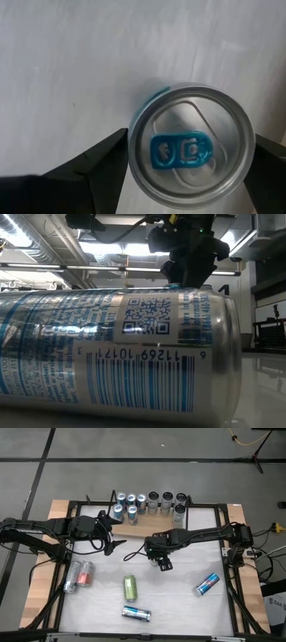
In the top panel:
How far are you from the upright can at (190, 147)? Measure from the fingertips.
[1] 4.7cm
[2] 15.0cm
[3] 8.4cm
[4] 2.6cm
4

